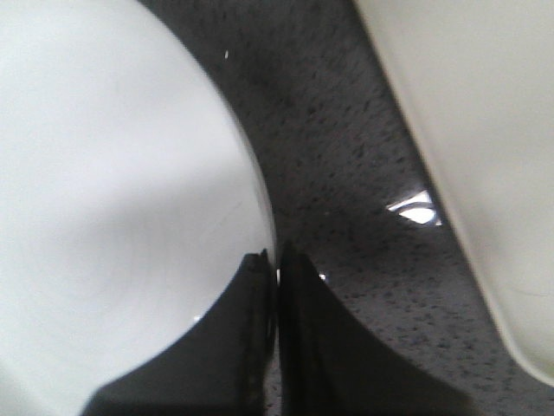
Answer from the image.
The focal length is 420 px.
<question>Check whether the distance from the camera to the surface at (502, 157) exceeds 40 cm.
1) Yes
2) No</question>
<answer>2</answer>
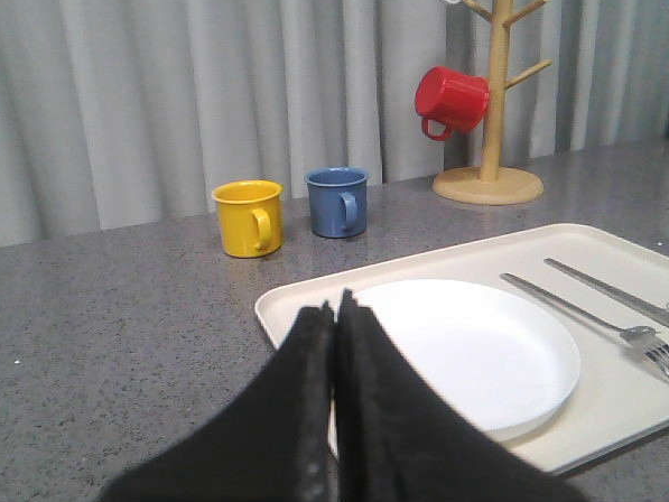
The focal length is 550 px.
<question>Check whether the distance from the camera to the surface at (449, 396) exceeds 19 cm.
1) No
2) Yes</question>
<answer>2</answer>
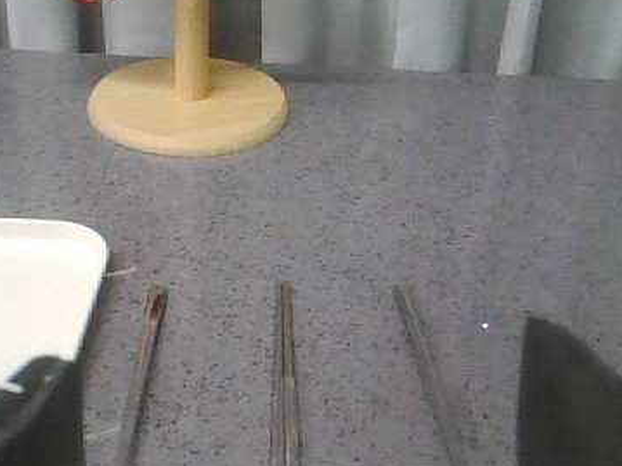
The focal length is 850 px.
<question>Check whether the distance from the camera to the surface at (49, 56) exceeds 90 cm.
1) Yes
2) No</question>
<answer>2</answer>
